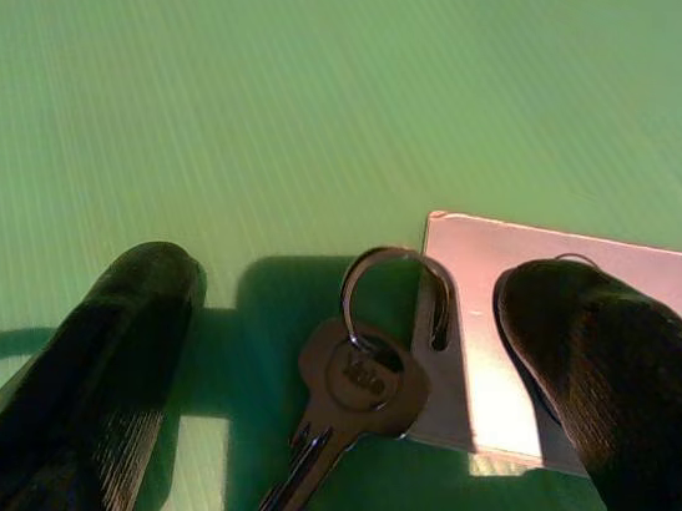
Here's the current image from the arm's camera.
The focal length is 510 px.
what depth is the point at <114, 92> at Roughly 126 millimeters.
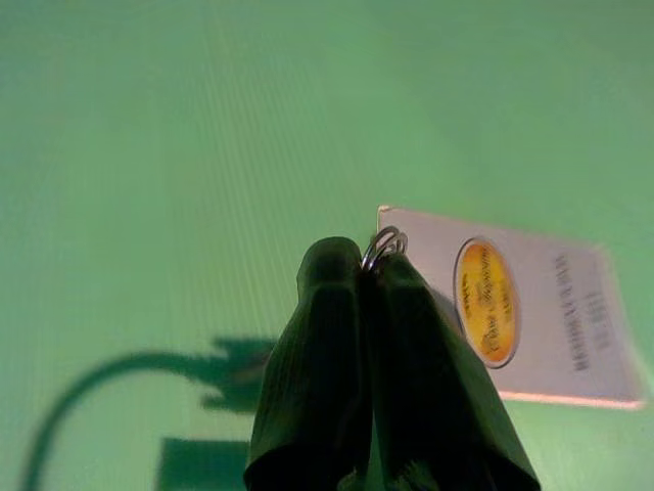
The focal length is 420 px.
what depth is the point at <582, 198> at Roughly 147 millimeters.
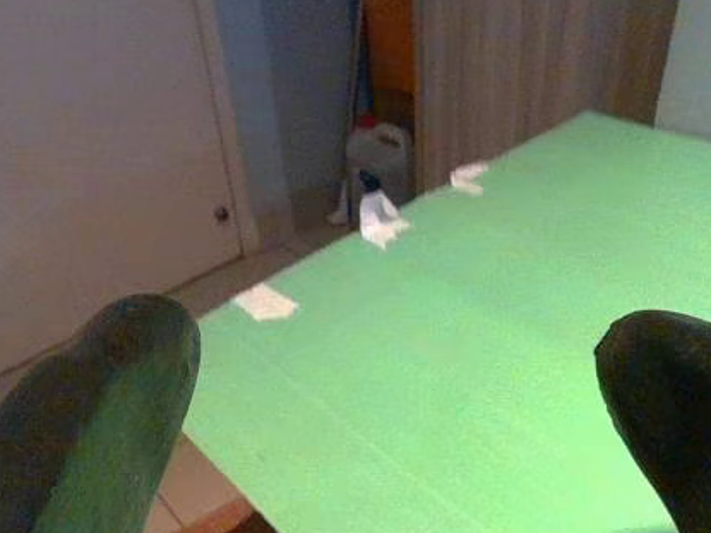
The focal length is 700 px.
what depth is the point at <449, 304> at Roughly 533 millimeters.
